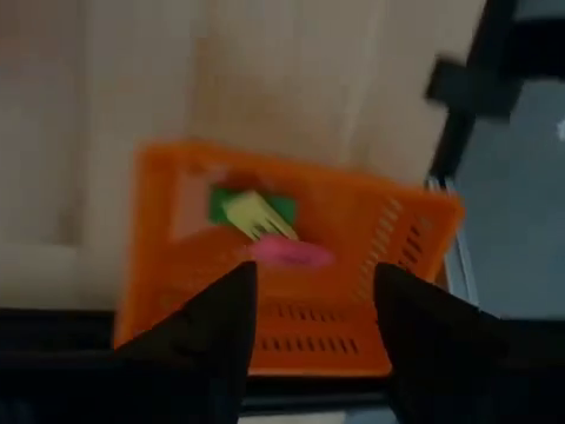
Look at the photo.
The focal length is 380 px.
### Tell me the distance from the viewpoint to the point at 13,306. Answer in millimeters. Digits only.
219

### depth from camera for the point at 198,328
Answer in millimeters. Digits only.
67

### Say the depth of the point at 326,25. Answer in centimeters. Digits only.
19.7

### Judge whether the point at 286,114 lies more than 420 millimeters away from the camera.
no

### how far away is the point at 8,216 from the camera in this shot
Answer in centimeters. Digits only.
20.0

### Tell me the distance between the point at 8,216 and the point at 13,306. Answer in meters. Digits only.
0.057

